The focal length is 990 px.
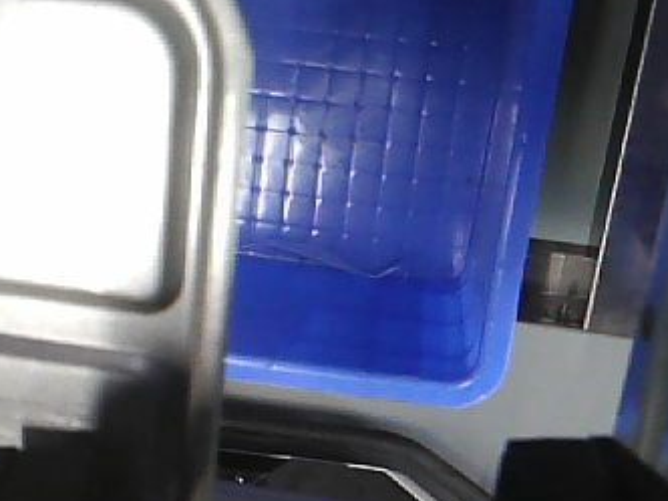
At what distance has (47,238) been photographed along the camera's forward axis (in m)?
0.113

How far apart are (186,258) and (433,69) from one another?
52.4 cm

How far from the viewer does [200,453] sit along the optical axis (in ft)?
0.386

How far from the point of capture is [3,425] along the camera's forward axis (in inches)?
4.38

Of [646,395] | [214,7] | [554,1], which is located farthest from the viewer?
[554,1]

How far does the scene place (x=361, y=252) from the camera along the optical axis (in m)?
0.653

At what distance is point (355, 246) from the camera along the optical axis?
650 mm

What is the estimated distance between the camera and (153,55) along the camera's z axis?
0.107 m

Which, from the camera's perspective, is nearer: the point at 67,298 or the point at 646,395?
the point at 67,298

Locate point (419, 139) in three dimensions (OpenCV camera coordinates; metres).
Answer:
(0.054, -0.070, 0.630)

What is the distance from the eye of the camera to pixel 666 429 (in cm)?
14.4

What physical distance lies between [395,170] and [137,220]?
52.9 centimetres

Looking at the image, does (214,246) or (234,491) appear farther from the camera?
(234,491)

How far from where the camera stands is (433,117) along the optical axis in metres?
0.625

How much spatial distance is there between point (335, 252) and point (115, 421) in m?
0.536

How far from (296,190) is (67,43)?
1.759 ft

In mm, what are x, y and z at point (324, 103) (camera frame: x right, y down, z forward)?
(-6, -94, 630)

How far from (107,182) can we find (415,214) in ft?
1.763

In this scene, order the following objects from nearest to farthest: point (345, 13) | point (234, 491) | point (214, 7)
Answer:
1. point (214, 7)
2. point (234, 491)
3. point (345, 13)

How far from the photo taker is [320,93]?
2.062 ft

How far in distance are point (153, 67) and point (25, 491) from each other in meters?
0.046

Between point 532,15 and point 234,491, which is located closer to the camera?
point 234,491

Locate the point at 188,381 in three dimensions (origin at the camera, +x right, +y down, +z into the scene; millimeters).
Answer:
(-17, 15, 115)
